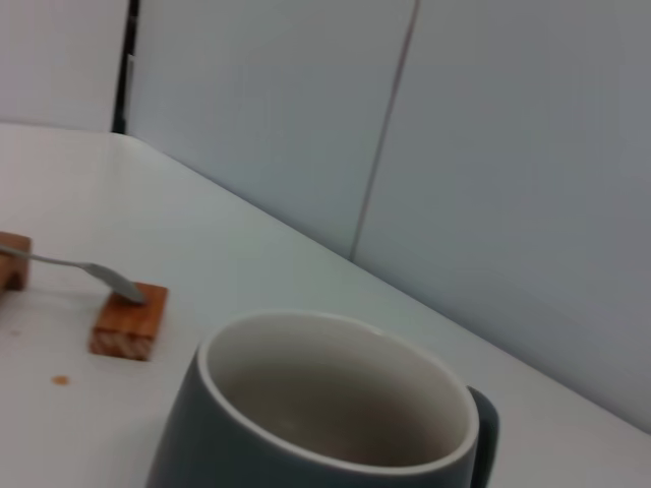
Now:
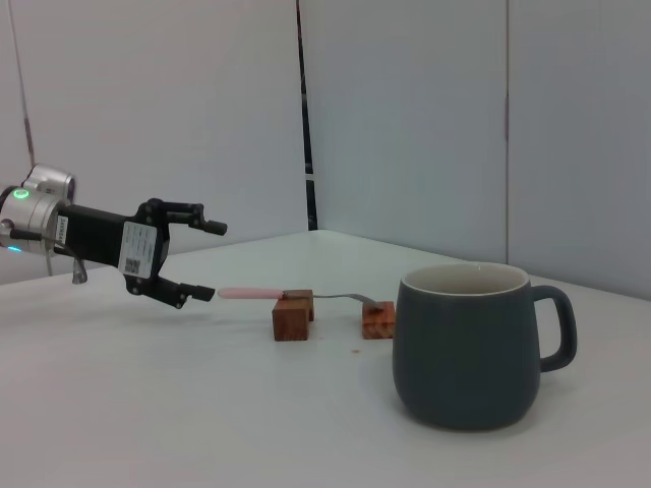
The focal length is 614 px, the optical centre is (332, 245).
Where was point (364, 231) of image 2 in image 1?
[186, 156]
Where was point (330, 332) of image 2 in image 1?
[37, 324]
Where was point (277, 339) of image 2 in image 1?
out of view
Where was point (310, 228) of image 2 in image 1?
[113, 129]
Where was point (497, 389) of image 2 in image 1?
out of view
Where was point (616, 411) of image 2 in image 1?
out of view
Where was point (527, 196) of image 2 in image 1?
[403, 175]
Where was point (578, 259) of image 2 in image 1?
[443, 277]
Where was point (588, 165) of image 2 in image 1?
[496, 157]
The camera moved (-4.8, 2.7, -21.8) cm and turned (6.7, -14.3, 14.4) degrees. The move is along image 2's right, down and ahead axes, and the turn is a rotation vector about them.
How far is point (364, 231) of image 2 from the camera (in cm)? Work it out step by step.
In image 1: (186, 156)
Lens distortion: small
Corrected for the turn = (186, 156) rotated by (-6.7, 14.3, -14.4) degrees = (333, 248)
Parallax in x = 333 - 364 = -31 px
Pixels from centre = 333 - 332 = 1 px
Depth = (focal length * move right - pixels from centre * move ahead) / parallax = (614 * (-4.8) - 1 * (-21.8)) / (-31) = (-2947.2 - (-21.8)) / (-31) = -2925.4 / (-31) = 94.4 cm
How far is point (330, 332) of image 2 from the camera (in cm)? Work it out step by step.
In image 1: (37, 324)
Lens distortion: small
Corrected for the turn = (37, 324) rotated by (-6.7, 14.3, -14.4) degrees = (237, 438)
Parallax in y = 438 - 332 = 106 px
Pixels from centre = 438 - 245 = 193 px
Depth = (focal length * move down - pixels from centre * move ahead) / parallax = (614 * 2.7 - 193 * (-21.8)) / 106 = (1657.8 - (-4207.4)) / 106 = 5865.2 / 106 = 55.3 cm
